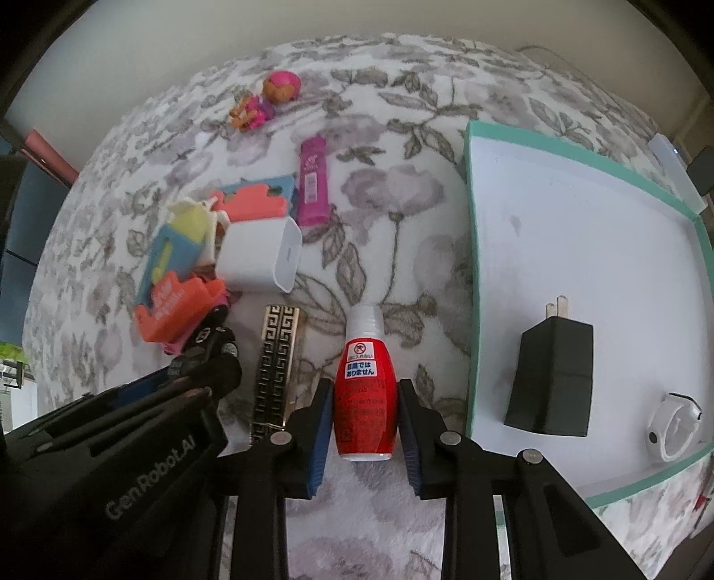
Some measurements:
closest between the white charger at 259,256 and the floral fleece cover at 390,101: the white charger
the red bottle at 365,381 width: 26 millimeters
the red bottle at 365,381 z-depth: 109 millimeters
